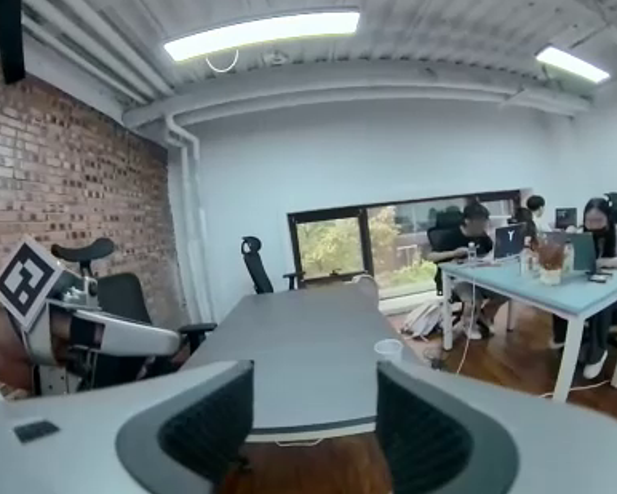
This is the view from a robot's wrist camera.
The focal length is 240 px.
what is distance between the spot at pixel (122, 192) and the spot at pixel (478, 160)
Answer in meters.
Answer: 4.07m.
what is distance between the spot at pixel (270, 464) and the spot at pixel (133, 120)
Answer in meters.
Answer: 2.81m.
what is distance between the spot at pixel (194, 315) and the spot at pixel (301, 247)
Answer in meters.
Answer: 1.57m.
